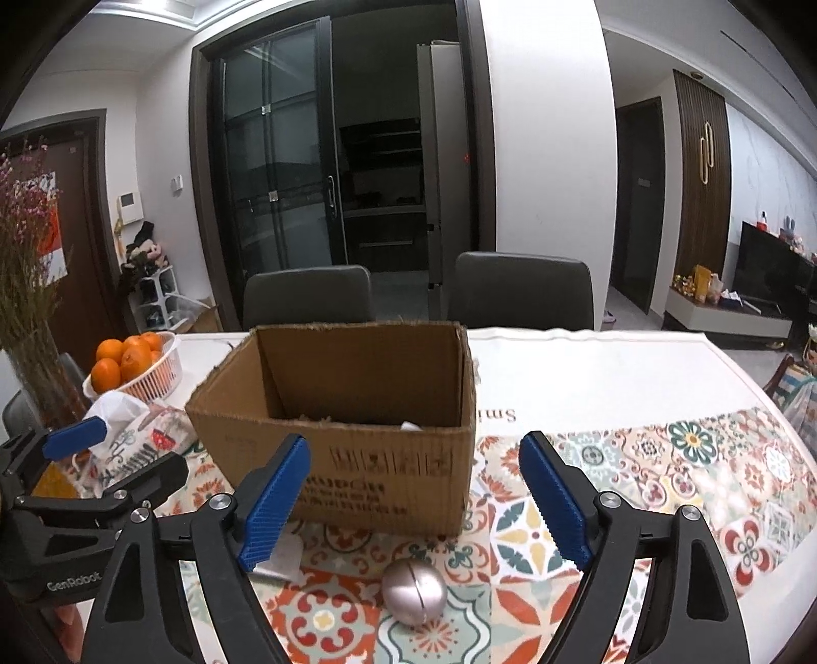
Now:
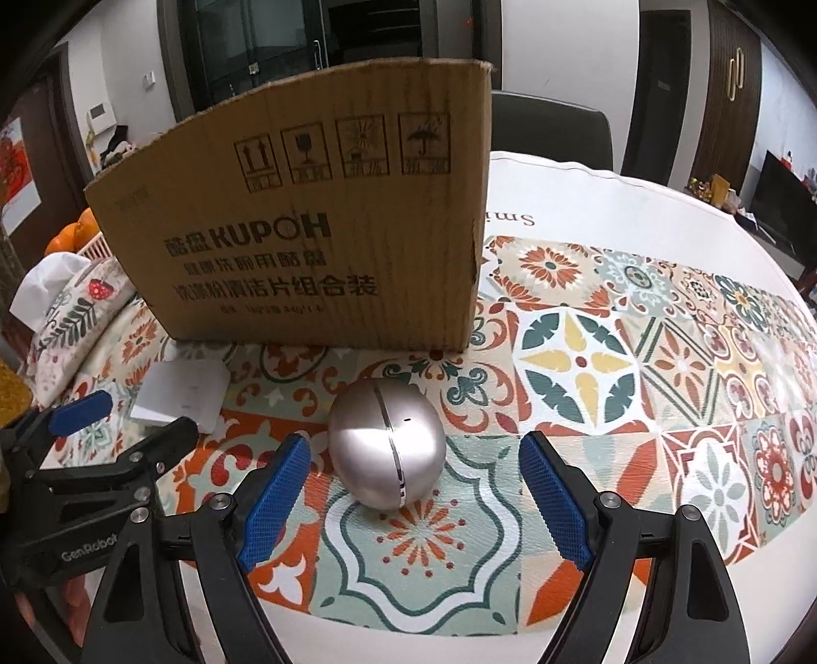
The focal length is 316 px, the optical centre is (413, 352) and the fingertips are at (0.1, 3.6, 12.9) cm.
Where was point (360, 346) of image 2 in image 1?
[393, 533]
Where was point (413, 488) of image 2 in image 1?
[429, 613]
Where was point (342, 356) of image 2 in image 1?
[382, 538]
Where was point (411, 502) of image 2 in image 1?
[428, 620]
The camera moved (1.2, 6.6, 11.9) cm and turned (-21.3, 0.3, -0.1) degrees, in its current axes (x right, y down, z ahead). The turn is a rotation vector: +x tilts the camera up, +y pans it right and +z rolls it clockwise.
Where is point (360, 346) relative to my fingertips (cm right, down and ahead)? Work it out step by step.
Match in image 1: (393, 533)
Lens distortion: too large to triangulate
Depth ≈ 18.5 cm
Right of the camera = (x − centre x) × depth / focal length = (360 − 413) × 18.5 / 316 = -3.1 cm
Down from the camera = (y − centre y) × depth / focal length = (346 − 352) × 18.5 / 316 = -0.4 cm
From the fingertips = (right, down, depth) − fingertips = (-3.1, -0.4, 18.5) − (0.1, 3.6, 12.9) = (-3.2, -4.0, 5.6) cm
If I closed now, would that point be between the fingertips? no
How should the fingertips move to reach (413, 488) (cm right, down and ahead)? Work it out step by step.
Match in image 1: (429, 613)
Lens distortion: too large to triangulate
Depth ≈ 11.7 cm
Right of the camera ≈ 0.0 cm
Down from the camera ≈ 5.4 cm
From the fingertips = (right, down, depth) − fingertips = (0.0, 5.4, 11.7) − (0.1, 3.6, 12.9) = (-0.1, 1.8, -1.2) cm
If I closed now, would that point be between the fingertips? maybe
